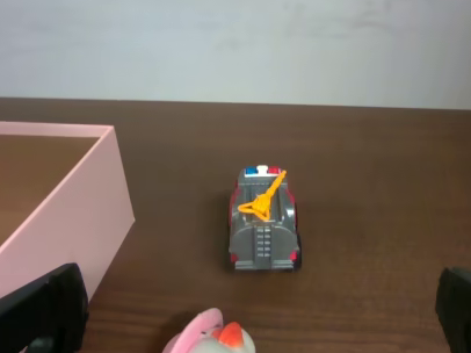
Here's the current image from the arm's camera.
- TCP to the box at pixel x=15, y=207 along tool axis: 9.3 inches.
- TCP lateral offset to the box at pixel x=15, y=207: Left by 9.7 inches.
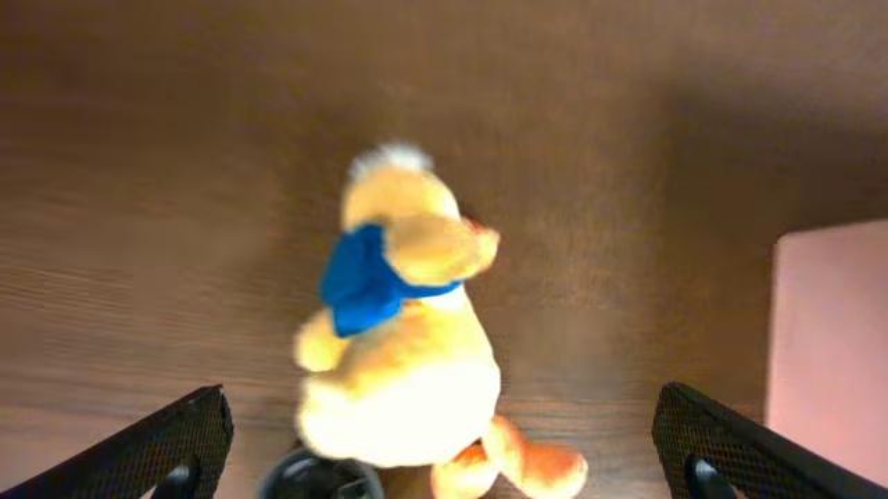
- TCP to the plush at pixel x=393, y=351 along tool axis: 2.2 inches.
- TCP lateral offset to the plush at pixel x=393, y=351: Left by 0.7 inches.
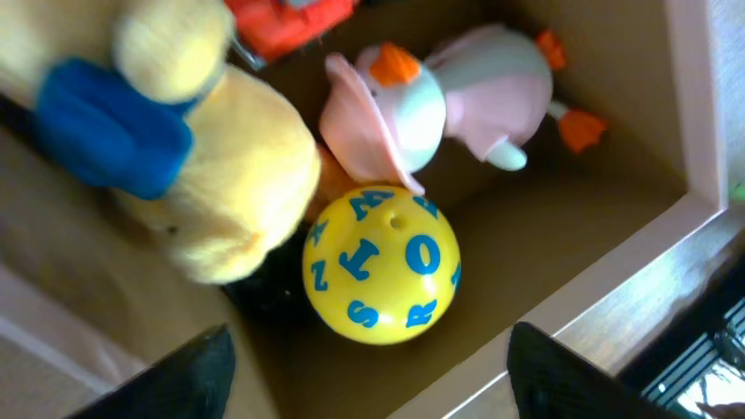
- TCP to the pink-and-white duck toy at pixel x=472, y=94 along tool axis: 3.5 inches.
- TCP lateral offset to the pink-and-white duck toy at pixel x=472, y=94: Right by 1.6 inches.
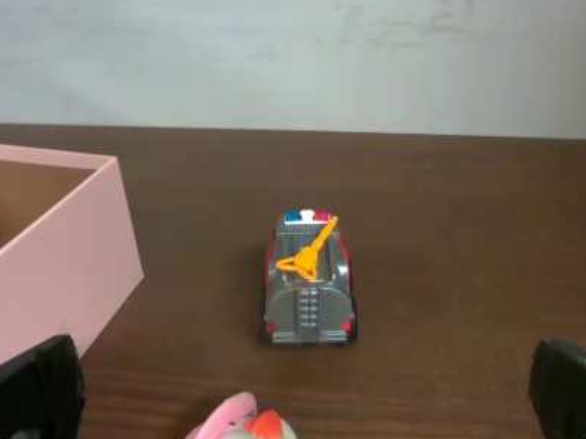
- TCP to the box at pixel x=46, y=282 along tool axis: 5.5 inches.
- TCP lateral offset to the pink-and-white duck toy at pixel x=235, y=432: Left by 1.4 inches.
